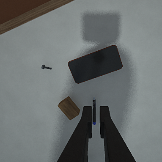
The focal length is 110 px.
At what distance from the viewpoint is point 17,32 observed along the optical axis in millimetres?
328

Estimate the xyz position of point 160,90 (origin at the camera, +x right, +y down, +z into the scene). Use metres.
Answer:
(0.237, 0.028, 0.311)

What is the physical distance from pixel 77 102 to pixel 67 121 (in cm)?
8.0

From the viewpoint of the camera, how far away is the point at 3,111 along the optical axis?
0.41 m

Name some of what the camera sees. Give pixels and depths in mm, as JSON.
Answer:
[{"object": "phone", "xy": [95, 64], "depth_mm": 312}, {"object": "pen", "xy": [94, 111], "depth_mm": 353}, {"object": "bolt", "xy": [43, 67], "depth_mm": 337}, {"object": "block", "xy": [69, 108], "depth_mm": 343}]

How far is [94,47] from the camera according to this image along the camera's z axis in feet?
1.01

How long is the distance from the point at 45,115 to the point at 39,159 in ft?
0.62

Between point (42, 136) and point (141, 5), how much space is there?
49.8 centimetres

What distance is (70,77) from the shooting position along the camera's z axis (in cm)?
34.2

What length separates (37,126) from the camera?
16.16 inches

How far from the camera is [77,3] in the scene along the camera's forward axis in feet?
0.93

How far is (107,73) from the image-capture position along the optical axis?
1.056 ft

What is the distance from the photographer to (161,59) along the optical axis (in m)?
0.29

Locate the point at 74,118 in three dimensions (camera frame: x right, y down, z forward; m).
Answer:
(-0.019, 0.122, 0.382)
